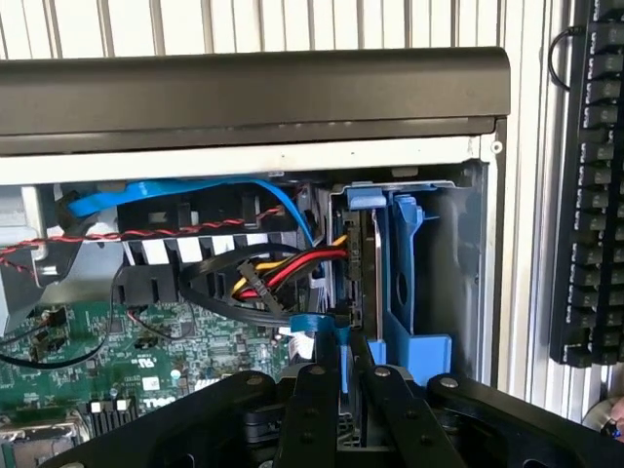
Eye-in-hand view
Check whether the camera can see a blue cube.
No

Which is at a greater distance from the camera, the point at (560, 210) or the point at (404, 146)?
point at (560, 210)

At what distance from the camera does the point at (320, 54) appear (cm)?
15.5

